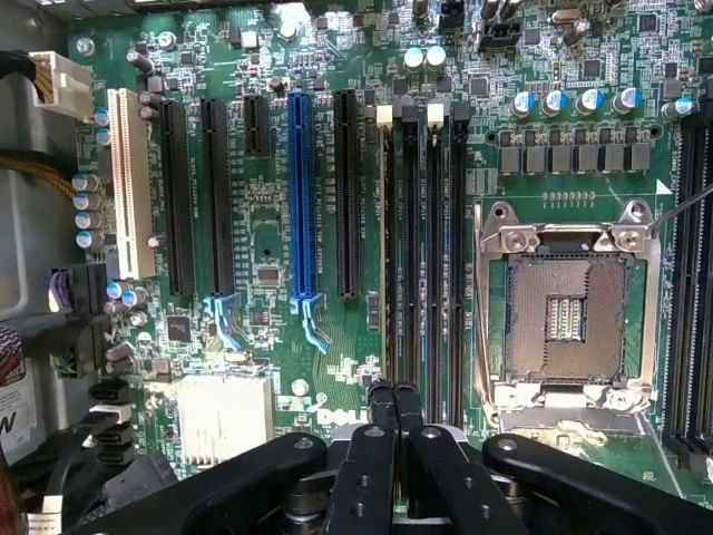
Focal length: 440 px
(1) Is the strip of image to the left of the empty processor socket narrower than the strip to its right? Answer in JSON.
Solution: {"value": "no"}
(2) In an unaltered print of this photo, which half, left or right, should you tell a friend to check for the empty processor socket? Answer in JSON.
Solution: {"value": "right"}
